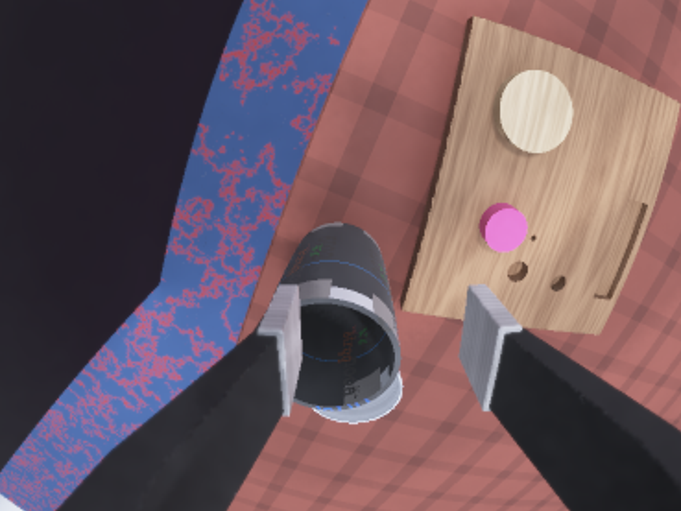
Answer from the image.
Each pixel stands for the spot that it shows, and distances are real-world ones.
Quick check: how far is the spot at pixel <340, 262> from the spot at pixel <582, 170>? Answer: about 176 mm
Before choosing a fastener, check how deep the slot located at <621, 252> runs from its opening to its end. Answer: about 7 mm
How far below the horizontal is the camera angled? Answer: about 66°
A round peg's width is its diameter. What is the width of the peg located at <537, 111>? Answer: about 51 mm
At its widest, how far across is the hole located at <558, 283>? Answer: about 13 mm
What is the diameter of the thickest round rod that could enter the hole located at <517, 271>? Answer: about 16 mm
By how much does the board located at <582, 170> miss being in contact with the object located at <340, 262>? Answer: about 18 mm
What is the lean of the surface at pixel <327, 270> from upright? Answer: about 1°
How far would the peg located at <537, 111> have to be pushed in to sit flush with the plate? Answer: about 12 mm
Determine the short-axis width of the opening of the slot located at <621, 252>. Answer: about 21 mm
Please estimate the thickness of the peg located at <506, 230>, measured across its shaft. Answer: about 30 mm
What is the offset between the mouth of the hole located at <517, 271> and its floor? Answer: about 11 mm
